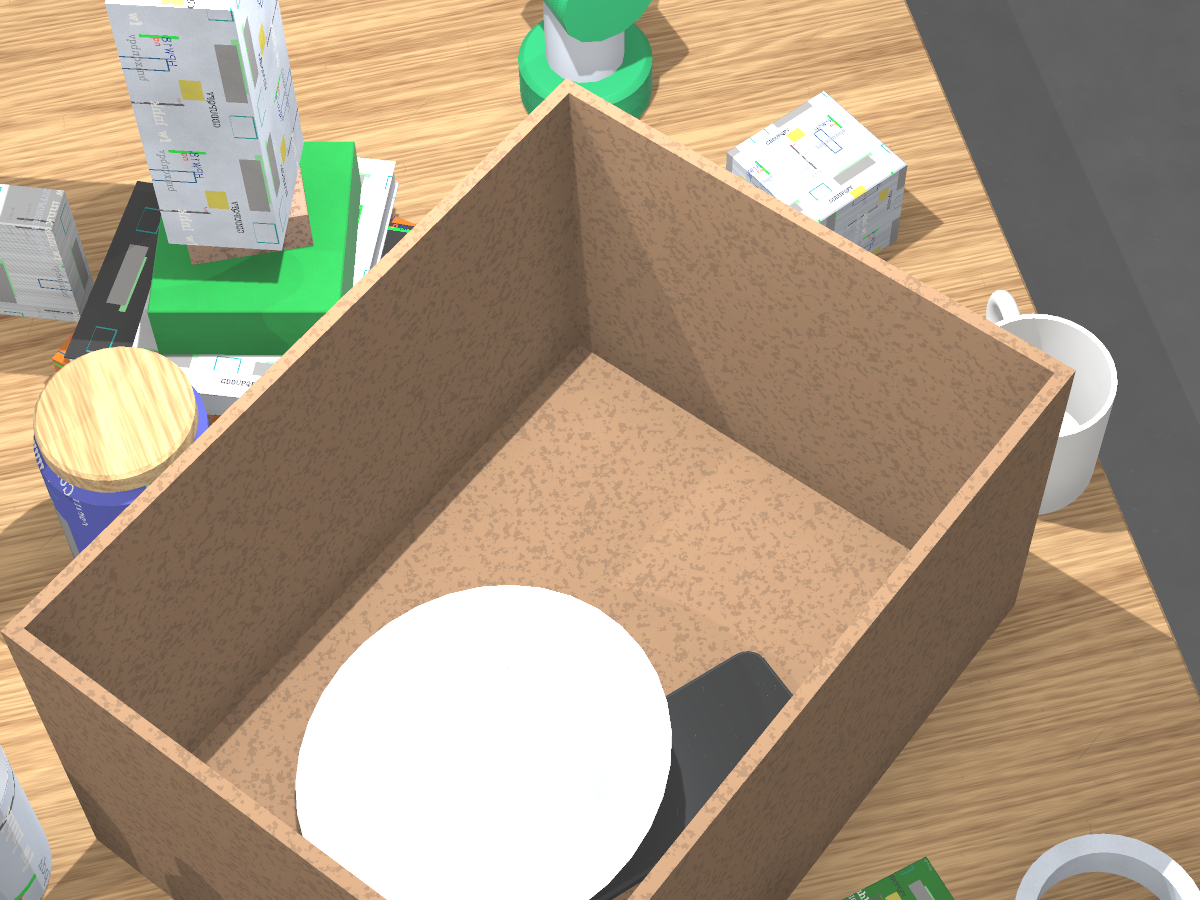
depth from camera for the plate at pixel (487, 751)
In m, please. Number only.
1.24

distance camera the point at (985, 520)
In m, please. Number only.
1.13

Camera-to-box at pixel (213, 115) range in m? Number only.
1.19

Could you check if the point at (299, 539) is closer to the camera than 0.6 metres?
No

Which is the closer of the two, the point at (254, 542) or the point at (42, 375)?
point at (254, 542)

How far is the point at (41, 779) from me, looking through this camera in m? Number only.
1.25

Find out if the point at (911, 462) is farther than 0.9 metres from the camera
Yes

